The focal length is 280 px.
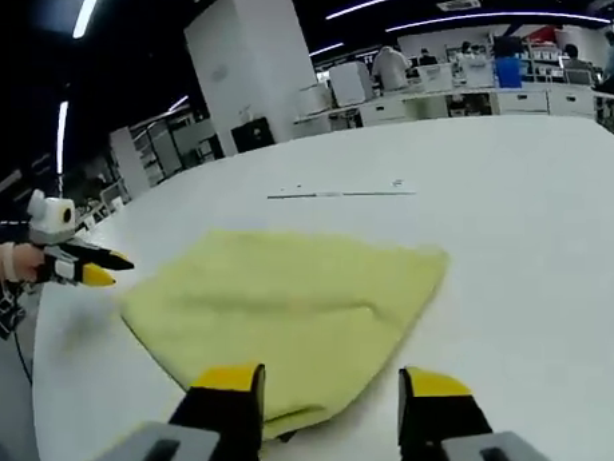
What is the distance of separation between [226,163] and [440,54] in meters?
6.00

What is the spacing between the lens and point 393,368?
15.2 centimetres

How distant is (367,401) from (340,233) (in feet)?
0.69

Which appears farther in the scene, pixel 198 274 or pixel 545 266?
pixel 198 274

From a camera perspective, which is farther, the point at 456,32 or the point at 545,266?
the point at 456,32

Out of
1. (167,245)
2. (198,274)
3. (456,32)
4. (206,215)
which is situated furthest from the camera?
(456,32)

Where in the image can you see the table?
[579,242]

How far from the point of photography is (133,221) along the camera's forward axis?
2.900ft

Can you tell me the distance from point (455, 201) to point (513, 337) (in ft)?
0.69

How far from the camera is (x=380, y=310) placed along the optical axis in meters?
0.19

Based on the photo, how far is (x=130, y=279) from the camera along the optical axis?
413mm

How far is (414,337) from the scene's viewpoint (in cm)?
16.7

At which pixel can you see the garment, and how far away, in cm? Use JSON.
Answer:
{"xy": [285, 295], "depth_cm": 24.5}

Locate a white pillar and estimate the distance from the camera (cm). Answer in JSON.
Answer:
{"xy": [252, 67], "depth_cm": 250.2}

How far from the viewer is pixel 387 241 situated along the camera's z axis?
28.1cm

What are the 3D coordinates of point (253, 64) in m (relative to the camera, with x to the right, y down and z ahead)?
(-0.569, -1.682, 2.479)

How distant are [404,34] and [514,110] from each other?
5047mm

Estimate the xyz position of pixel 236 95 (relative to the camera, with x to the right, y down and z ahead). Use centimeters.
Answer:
(-79.8, -148.1, 278.5)

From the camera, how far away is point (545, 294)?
145 millimetres

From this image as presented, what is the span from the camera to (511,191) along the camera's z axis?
0.919ft
